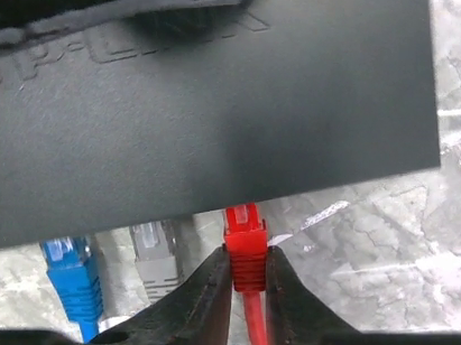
How far off is the blue plug at column 73, row 277 from the hand's fingertips (cm)? Round it. Number only. 6
distance camera the red plug at column 246, row 227
Report lengths in cm. Round it. Number only. 14
